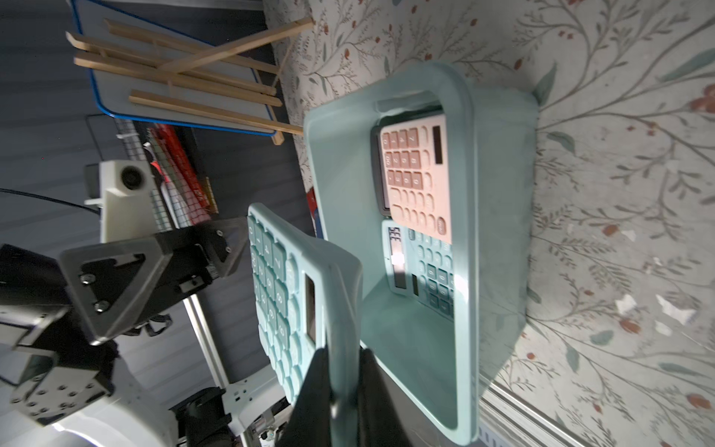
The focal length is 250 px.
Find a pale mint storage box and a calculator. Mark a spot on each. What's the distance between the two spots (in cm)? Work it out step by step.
Pale mint storage box: at (435, 354), depth ≈ 30.1 cm
Calculator: at (413, 142), depth ≈ 26.5 cm
Offset across the image ≈ 23.1 cm
Depth offset = 30.1 - 26.5 = 3.6 cm
Distance = sqrt(offset across the image^2 + depth offset^2) = sqrt(23.1^2 + 3.6^2) = 23.4 cm
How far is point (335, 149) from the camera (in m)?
0.318
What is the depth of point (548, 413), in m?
0.300
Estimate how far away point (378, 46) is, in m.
0.357
